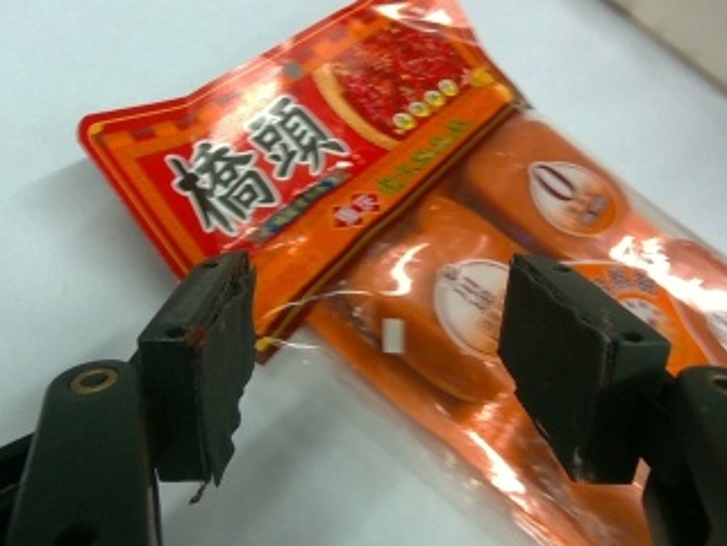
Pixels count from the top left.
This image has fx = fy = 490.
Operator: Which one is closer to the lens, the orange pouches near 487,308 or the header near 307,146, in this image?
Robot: The orange pouches.
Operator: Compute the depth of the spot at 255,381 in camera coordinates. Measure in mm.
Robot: Around 144 mm.
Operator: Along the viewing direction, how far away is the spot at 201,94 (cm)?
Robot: Around 17 cm.
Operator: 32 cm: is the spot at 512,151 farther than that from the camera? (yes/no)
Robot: No.
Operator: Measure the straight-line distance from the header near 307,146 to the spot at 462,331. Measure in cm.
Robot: Around 9 cm.
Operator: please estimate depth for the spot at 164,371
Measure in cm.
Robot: Around 7 cm.
